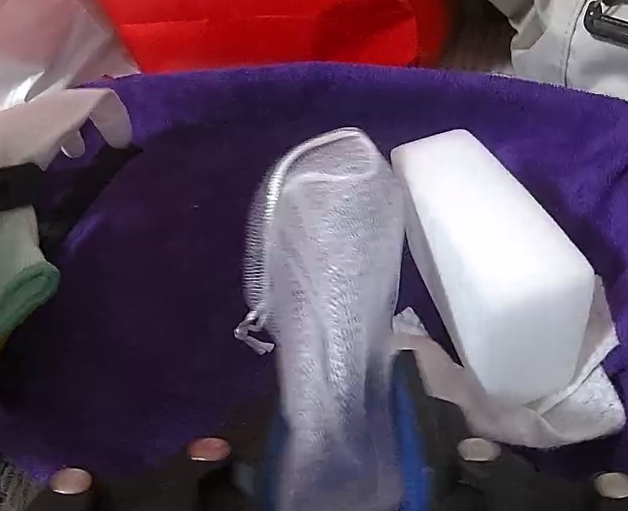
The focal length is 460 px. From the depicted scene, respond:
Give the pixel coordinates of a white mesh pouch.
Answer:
(334, 276)

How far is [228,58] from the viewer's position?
0.849ft

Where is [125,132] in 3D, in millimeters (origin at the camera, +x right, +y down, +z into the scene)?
(-105, -67, 231)

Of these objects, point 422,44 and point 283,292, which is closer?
point 283,292

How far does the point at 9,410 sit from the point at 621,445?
232mm

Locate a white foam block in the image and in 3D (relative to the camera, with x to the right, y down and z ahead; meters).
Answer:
[489,255], at (0.042, 0.000, 0.103)

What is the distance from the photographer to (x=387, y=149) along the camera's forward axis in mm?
208

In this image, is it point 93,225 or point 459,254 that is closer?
point 459,254

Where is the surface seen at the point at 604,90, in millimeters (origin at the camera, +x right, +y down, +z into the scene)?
(127, -72, 161)

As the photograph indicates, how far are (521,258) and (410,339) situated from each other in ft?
0.20

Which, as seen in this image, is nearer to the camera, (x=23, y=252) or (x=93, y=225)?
(x=23, y=252)

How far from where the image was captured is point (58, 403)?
179mm

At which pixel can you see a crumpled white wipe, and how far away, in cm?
(548,403), 11.4 cm

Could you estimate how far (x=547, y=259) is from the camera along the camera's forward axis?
9.4cm

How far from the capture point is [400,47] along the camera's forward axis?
212mm

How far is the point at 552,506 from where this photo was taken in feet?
0.21

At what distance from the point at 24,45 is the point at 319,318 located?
0.32 m

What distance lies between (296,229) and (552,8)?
15.7cm

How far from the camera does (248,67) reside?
0.735 ft

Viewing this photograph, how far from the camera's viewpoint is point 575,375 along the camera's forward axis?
0.11 metres
